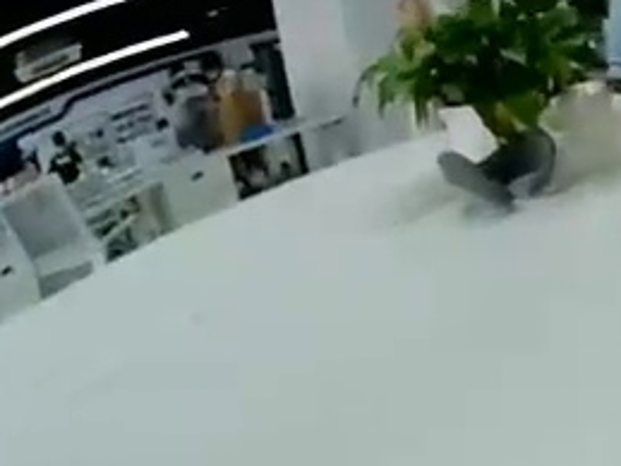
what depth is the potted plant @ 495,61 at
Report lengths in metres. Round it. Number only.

0.66

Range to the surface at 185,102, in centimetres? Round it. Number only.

339

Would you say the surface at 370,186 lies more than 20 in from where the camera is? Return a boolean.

true

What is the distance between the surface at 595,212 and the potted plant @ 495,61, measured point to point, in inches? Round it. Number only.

11

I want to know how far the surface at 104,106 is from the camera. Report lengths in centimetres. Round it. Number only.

442

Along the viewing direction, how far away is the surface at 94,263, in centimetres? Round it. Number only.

199

